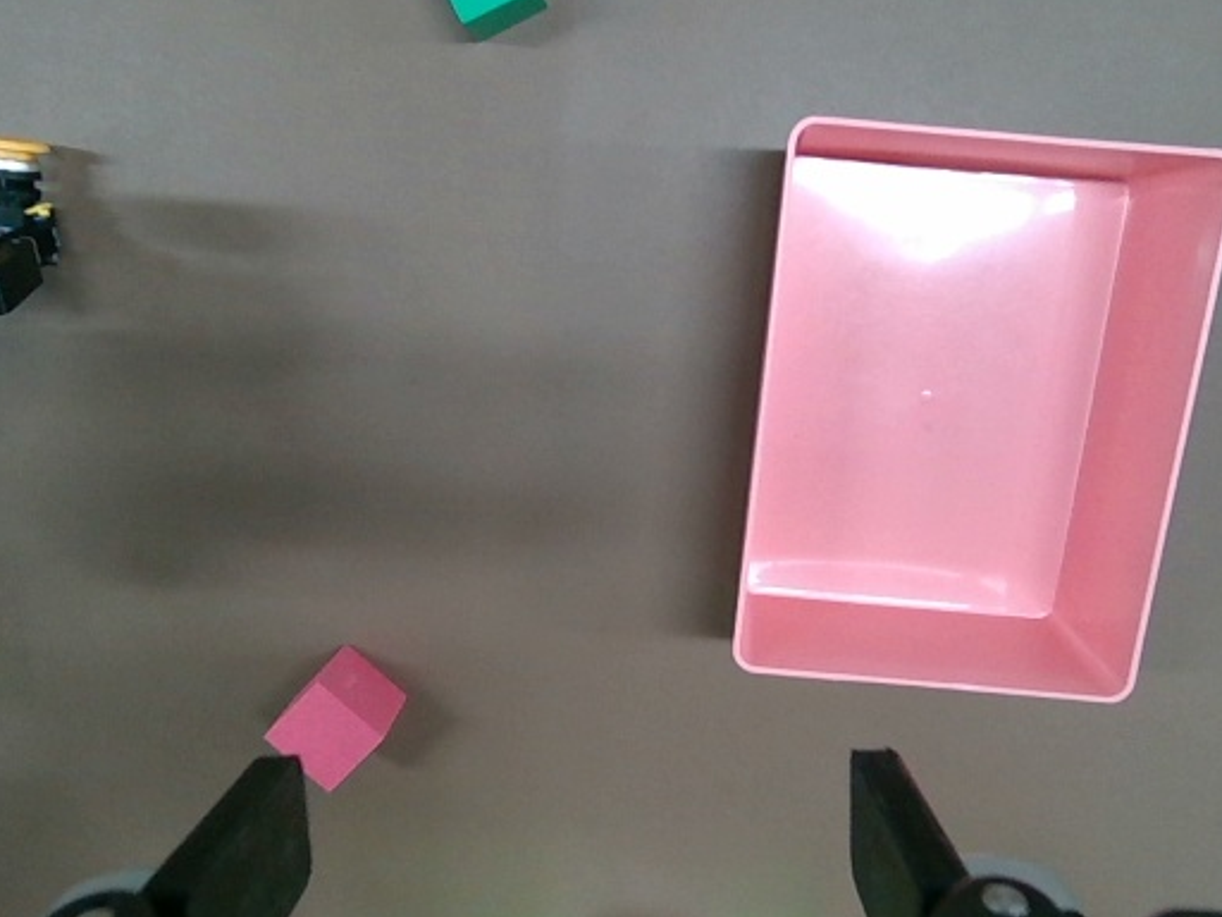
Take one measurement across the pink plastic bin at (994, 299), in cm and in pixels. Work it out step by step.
Actual size ≈ 25.0 cm
Edge pixels: (762, 386), (1184, 433)
Size in pixels = √((1184 − 762)² + (433 − 386)²) = 425 px
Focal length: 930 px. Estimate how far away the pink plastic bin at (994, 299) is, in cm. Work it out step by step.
Distance = focal length × actual size / size in pixels = 930 × 25.0 / 425 = 54.7 cm
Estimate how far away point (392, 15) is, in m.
0.580
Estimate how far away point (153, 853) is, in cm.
72.2
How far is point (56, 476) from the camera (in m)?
0.657
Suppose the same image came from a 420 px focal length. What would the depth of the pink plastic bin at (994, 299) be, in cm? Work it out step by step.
Distance = focal length × actual size / size in pixels = 420 × 25.0 / 425 = 24.7 cm
